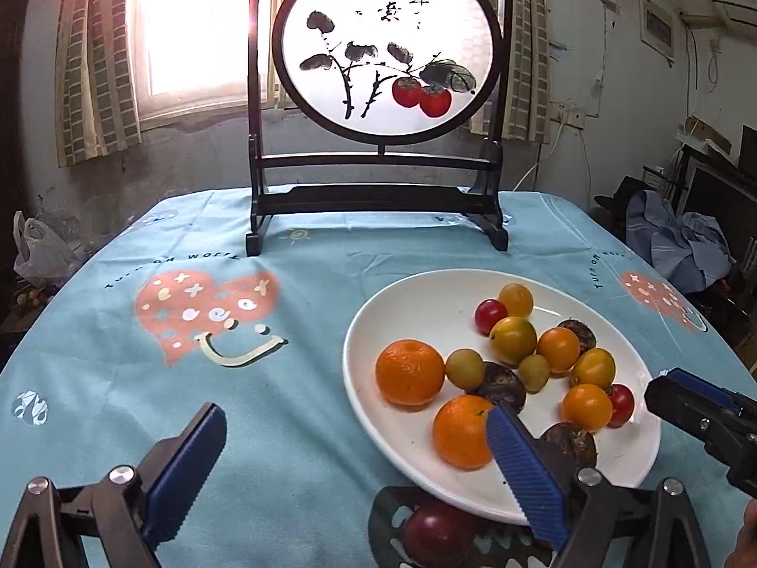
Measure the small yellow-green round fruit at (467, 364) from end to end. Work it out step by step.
Physical span ≈ 2.5 cm
Edge pixels: (456, 386), (474, 351)
Span in the image = √((474 - 456)² + (386 - 351)²) = 39 px
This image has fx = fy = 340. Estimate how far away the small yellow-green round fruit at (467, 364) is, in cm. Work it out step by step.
Depth = focal length · physical span / span in the image = 340 · 2.5 / 39 = 21.8 cm
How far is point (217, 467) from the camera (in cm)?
18.5
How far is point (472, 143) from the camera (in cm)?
99.2
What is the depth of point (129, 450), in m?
0.18
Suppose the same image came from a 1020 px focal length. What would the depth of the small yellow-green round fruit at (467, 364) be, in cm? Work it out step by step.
Depth = focal length · physical span / span in the image = 1020 · 2.5 / 39 = 65.4 cm
